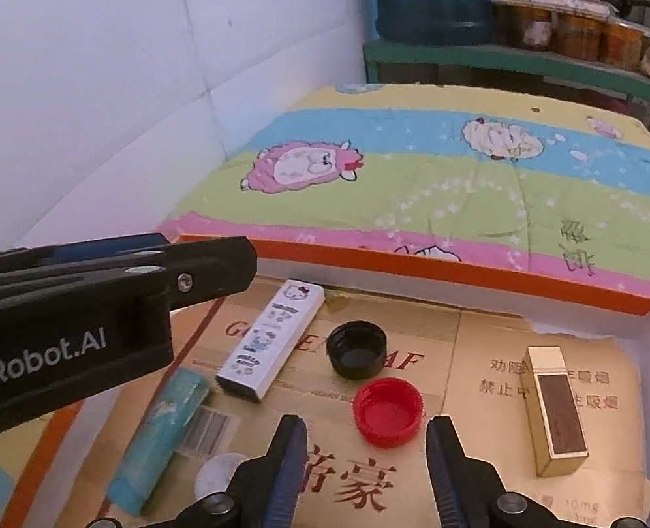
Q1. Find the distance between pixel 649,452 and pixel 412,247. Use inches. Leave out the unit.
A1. 7.5

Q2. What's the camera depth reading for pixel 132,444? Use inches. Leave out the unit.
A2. 6.8

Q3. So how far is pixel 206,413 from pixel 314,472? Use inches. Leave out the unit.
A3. 2.6

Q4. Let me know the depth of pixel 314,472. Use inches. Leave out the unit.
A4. 6.2

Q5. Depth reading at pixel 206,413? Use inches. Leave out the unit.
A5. 7.5

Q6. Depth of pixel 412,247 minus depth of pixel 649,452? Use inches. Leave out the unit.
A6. 5.5

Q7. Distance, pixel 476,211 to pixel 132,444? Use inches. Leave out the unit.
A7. 10.7

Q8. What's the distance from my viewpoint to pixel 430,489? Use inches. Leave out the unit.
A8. 5.6

